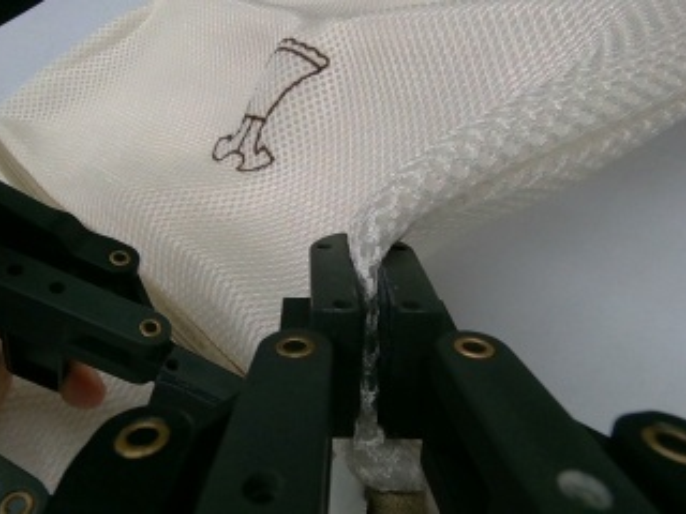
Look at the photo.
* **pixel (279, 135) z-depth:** 216 mm
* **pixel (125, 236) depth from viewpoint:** 215 mm
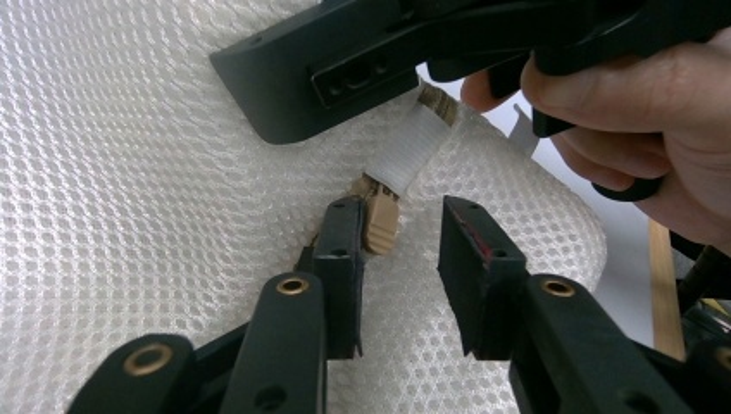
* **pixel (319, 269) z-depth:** 75 mm
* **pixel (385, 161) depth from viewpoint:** 139 mm
